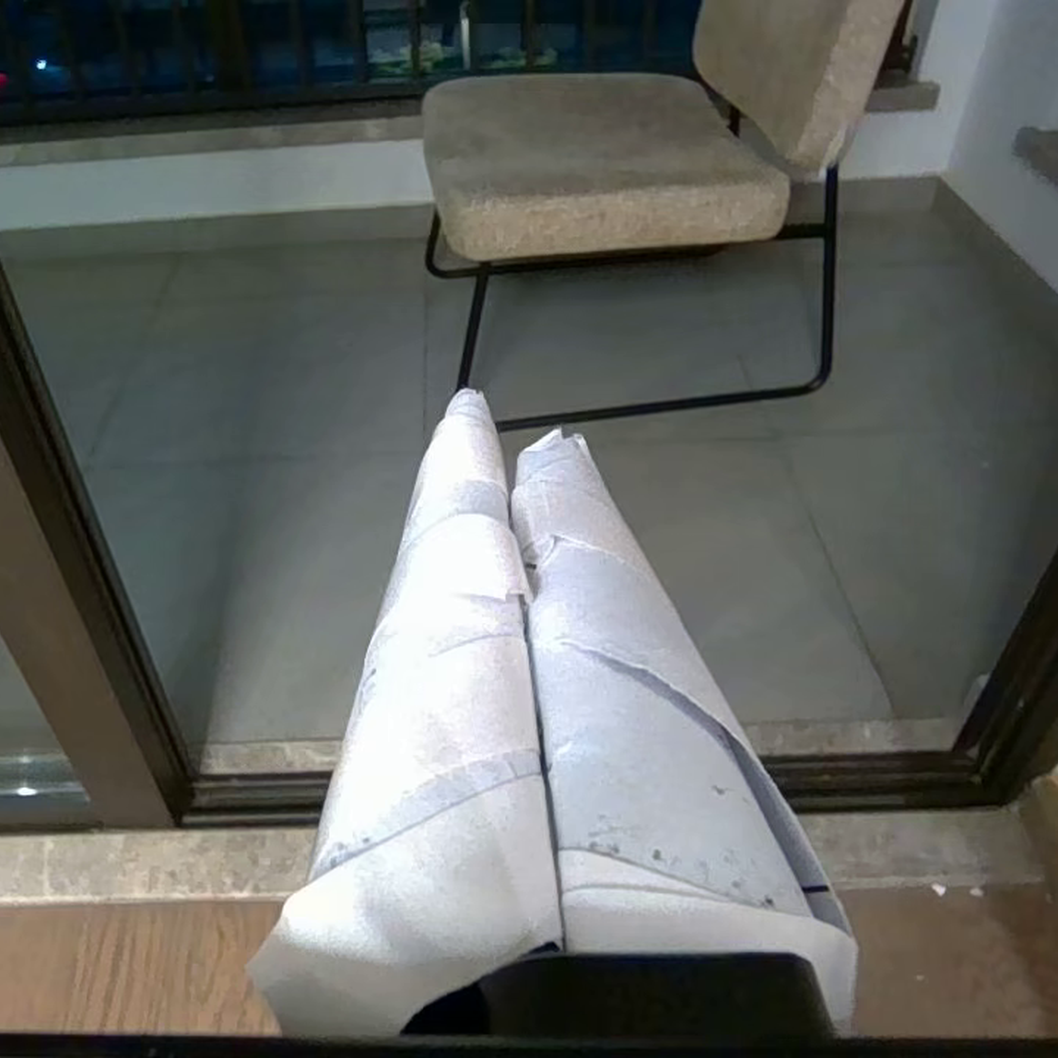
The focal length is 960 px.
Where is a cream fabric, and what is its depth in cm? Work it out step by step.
Pixel: (589, 163)
Endpoints: (429, 173), (748, 149)
Size in pixels = √((748 − 429)² + (173 − 149)²) = 320 px
Real size ≈ 52.0 cm
Depth = focal length × real size ÷ size in pixels = 960 × 52.0 ÷ 320 = 156.0 cm
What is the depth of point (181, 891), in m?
1.057
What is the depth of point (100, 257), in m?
2.199
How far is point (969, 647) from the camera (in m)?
1.295
